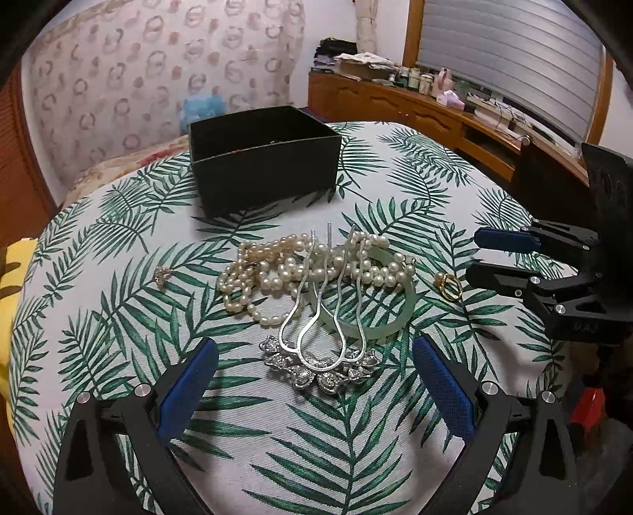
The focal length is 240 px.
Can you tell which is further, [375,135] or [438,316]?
[375,135]

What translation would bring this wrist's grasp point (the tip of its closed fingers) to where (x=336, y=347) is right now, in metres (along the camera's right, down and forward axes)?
(0.012, 0.009, 0.003)

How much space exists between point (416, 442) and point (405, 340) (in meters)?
0.06

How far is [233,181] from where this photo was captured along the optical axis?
17.7cm

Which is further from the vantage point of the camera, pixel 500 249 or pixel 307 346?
pixel 500 249

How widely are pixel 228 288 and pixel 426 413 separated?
0.461ft

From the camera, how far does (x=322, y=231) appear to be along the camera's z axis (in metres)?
0.19

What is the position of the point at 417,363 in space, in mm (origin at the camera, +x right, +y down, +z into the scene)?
(50, 46, 107)

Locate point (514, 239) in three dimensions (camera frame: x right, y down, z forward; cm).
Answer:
(16.4, -2.5, 15.2)

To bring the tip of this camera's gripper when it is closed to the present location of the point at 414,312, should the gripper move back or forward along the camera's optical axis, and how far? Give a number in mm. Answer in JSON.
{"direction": "forward", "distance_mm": 20}

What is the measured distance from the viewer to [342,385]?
119 mm

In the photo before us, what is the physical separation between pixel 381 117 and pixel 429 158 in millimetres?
1376

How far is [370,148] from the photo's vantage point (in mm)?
308

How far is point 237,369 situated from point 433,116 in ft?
4.85

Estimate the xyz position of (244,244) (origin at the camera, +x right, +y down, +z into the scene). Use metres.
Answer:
(-0.053, -0.018, 0.172)

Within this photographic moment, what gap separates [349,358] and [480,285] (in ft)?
0.33

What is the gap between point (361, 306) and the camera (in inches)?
5.96

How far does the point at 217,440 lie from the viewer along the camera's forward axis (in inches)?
3.70

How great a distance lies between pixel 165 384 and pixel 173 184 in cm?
23.9

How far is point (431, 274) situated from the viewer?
0.17 metres

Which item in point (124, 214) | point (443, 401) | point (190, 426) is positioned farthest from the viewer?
point (124, 214)

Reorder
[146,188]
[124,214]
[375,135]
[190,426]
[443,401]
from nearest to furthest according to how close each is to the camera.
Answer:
[443,401], [190,426], [124,214], [146,188], [375,135]

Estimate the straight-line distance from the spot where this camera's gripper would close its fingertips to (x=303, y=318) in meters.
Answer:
0.02

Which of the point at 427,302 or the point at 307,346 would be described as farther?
the point at 427,302

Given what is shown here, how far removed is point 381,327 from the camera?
5.41 inches

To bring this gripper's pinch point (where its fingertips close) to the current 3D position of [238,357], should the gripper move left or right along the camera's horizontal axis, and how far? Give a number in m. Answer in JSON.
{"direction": "left", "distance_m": 0.043}

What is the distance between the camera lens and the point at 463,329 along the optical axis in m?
0.14
